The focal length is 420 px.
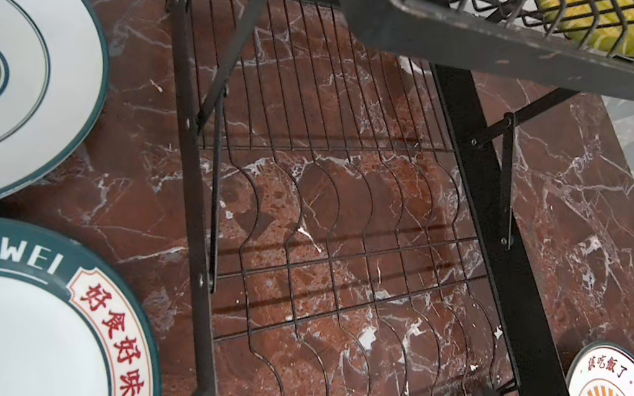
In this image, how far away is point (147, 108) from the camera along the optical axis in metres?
0.333

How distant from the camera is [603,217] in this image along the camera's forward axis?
570 mm

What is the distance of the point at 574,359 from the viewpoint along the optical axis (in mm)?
457

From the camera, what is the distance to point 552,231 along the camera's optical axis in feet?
1.666

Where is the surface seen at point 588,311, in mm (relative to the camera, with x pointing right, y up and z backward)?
(333, -129, -492)

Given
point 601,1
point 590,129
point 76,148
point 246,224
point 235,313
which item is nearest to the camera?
point 601,1

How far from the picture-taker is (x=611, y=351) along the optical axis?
460mm

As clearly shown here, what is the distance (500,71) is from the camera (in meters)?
0.146

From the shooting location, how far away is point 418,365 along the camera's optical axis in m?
0.368

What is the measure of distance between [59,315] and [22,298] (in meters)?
0.021

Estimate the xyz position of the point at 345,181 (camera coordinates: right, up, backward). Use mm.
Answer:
(28, 15, -393)

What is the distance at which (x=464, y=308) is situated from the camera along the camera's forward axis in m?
0.410

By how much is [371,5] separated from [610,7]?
7.47 inches

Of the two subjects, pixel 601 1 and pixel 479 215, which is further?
pixel 479 215

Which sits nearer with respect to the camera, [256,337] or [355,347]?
[256,337]

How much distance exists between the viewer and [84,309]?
0.267 meters

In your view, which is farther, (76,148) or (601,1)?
(76,148)

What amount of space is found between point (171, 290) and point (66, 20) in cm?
19.6

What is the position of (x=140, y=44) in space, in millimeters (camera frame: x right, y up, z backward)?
(-141, 117, -345)

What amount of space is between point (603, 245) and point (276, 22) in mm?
508

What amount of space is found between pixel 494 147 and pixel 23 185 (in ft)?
1.221

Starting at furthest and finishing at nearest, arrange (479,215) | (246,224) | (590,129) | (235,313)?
(590,129) > (479,215) > (246,224) > (235,313)

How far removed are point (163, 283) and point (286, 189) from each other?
0.118 meters
